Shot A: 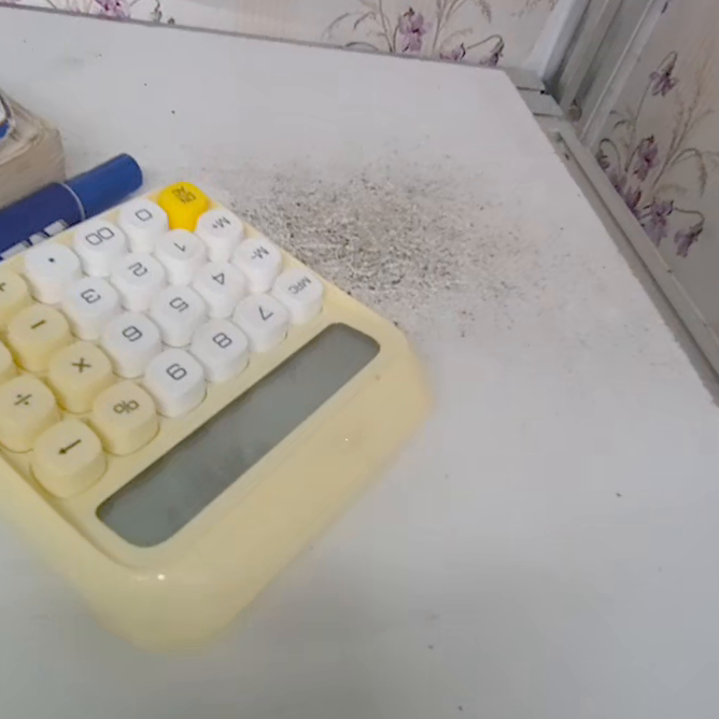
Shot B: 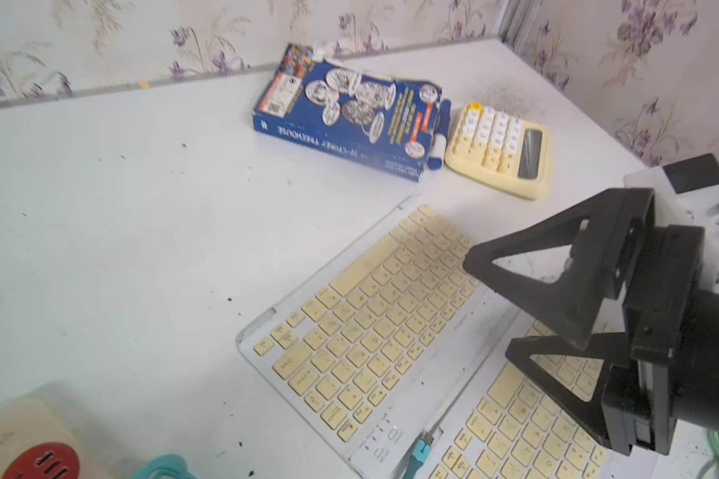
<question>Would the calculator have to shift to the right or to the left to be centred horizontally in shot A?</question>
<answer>Right.</answer>
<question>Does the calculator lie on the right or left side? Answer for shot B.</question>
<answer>Right.</answer>
